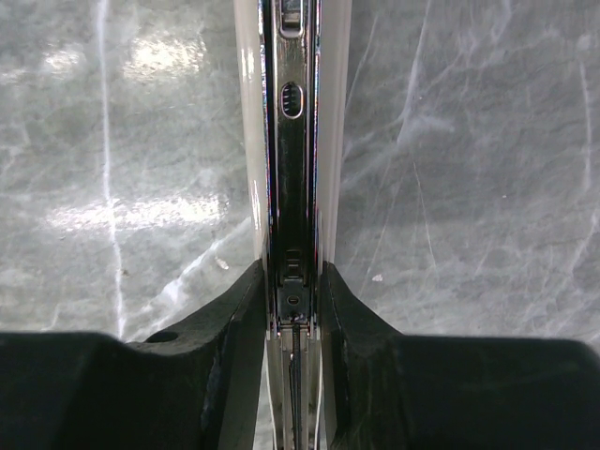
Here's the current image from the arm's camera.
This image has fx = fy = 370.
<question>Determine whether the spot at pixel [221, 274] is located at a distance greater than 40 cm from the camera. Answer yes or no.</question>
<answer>no</answer>
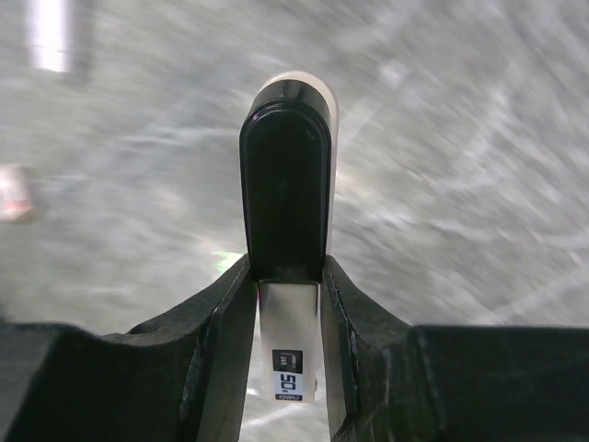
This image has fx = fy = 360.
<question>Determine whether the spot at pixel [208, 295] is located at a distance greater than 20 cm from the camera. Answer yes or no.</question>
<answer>no</answer>
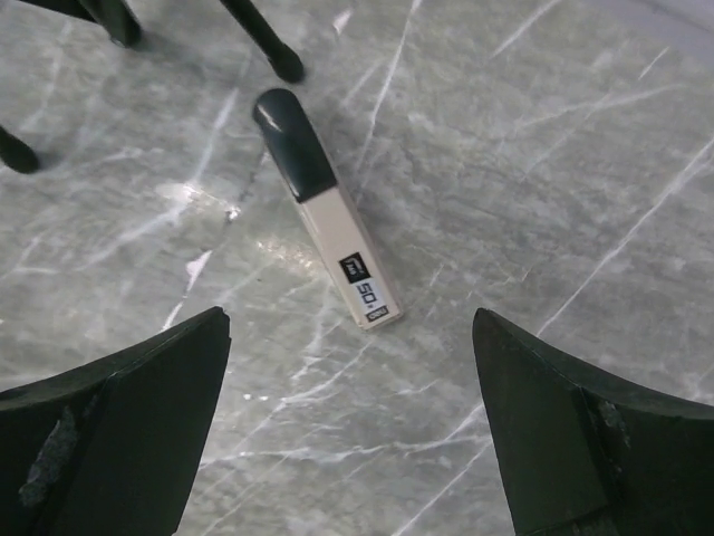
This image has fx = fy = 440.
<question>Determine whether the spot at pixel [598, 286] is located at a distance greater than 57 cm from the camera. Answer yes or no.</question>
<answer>no</answer>
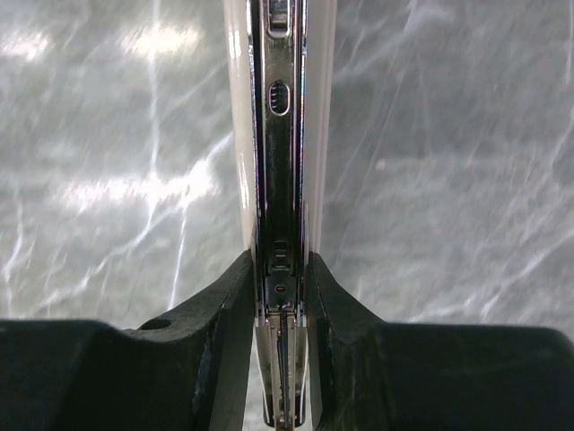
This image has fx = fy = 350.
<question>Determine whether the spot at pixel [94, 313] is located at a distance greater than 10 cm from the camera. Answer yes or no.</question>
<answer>yes</answer>
